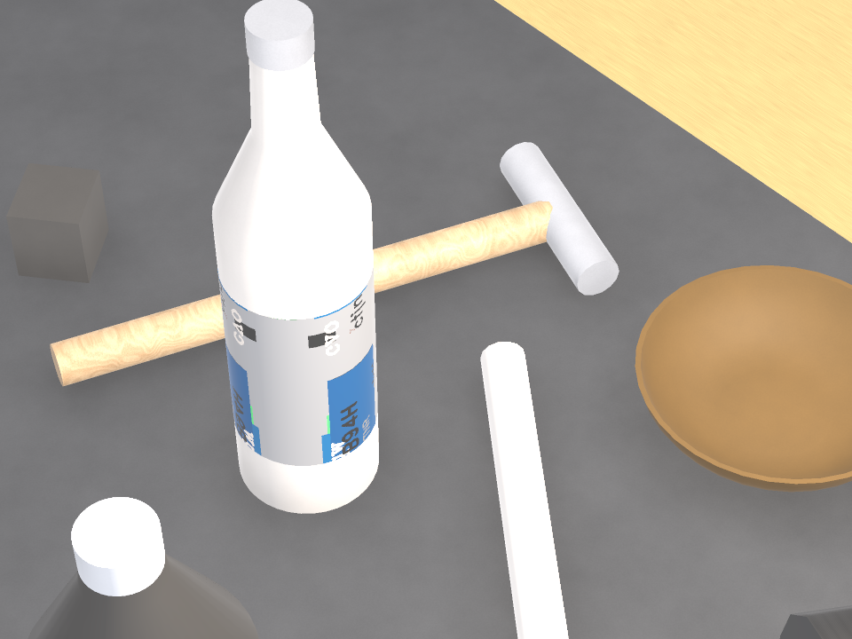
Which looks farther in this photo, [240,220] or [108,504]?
[240,220]

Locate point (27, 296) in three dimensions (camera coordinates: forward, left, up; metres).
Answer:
(1.197, 0.232, 0.013)

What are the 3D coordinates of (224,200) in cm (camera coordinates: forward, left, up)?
(96.1, 9.4, 5.6)

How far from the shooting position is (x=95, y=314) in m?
1.187

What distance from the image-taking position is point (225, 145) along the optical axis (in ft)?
4.220

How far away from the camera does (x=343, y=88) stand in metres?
1.324

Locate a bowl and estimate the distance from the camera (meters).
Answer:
[755,375], 1.149 meters

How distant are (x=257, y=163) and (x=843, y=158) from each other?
142.3 centimetres

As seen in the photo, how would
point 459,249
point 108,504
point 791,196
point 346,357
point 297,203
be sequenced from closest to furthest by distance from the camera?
point 108,504 < point 297,203 < point 346,357 < point 459,249 < point 791,196

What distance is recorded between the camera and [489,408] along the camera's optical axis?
3.659 ft

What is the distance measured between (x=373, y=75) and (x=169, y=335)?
271mm

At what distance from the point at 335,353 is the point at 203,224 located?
26.2 cm

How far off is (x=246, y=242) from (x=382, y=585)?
21.0 centimetres

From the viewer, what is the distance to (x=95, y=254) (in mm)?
1212

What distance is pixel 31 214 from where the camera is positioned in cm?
117.5

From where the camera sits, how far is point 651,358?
44.36 inches

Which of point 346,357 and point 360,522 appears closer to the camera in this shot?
point 346,357

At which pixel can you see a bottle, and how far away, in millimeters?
(296, 284), 961 millimeters

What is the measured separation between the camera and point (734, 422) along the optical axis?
1.125 metres
